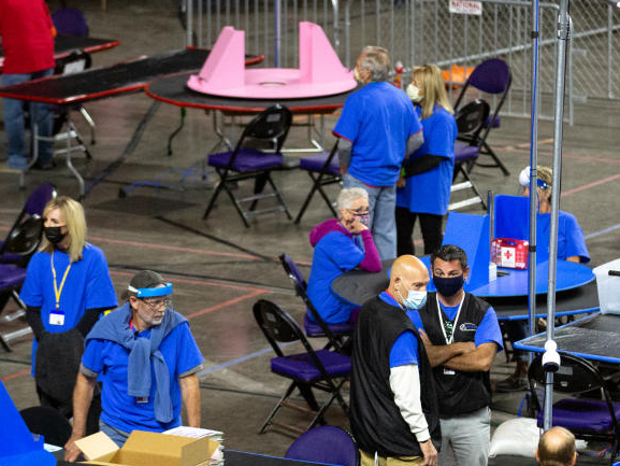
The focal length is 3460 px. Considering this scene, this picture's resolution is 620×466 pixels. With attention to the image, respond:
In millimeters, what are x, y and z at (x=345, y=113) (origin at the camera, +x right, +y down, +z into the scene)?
(235, -791, 22967)

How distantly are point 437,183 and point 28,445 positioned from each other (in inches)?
350

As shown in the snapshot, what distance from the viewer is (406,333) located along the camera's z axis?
14.7 meters

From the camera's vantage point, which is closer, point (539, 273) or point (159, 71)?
point (539, 273)

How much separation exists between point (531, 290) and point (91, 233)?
11.8 meters

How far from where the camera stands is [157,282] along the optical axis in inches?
595

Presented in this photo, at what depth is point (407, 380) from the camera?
14765 millimetres

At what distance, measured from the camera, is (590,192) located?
2879cm

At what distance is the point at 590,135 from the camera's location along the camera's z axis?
32644 millimetres

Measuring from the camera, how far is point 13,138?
30.2 meters

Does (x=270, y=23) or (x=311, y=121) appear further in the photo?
(x=270, y=23)

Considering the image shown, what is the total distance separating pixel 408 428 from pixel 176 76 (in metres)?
15.2

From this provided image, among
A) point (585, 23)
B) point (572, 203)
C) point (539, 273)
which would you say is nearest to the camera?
point (539, 273)

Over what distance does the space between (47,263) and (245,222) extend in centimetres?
1017

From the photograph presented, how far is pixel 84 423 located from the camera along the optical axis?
15.5 meters

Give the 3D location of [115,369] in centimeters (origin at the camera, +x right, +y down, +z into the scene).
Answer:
(-86, 60, 1523)

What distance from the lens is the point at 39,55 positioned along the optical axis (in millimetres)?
30289

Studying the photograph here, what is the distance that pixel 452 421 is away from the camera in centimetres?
1568

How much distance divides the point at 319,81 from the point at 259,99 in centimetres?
139

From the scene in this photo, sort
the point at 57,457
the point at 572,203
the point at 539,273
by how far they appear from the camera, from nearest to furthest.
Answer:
the point at 57,457
the point at 539,273
the point at 572,203

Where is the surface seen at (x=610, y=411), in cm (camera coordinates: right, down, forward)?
(146, 86, 1676)

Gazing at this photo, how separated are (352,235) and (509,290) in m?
1.04

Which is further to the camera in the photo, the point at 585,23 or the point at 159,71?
the point at 585,23
